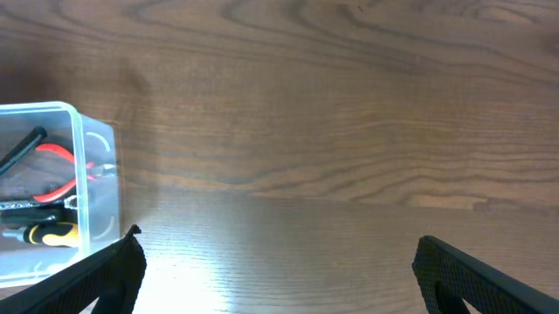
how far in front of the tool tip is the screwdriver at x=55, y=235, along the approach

Approximately 8.0 in.

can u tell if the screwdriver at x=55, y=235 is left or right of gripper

Looks like left.

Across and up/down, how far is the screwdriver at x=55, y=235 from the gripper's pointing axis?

Go 10.9 in to the left and 6.5 in down.

